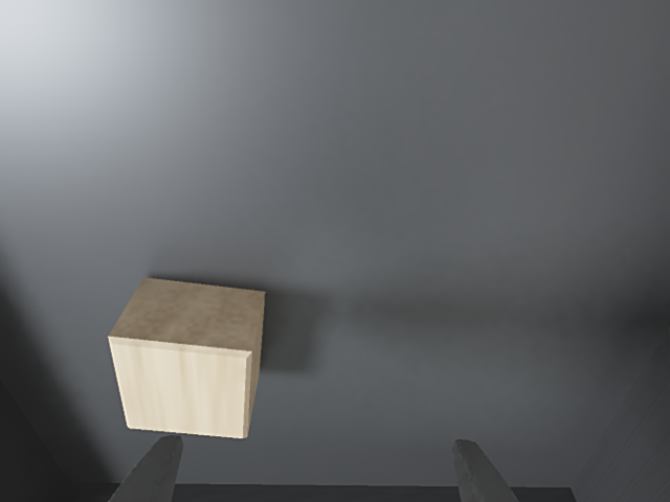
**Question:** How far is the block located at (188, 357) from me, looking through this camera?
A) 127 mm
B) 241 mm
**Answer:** A)

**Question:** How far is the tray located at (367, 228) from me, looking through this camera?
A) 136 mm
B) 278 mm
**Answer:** A)

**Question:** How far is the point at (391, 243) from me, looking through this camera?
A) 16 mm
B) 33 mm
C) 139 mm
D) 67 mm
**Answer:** C)

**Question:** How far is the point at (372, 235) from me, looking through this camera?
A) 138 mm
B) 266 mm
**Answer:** A)

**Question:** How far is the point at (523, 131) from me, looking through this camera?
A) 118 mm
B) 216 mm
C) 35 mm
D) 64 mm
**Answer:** A)

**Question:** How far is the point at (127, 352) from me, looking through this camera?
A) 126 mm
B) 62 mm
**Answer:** A)

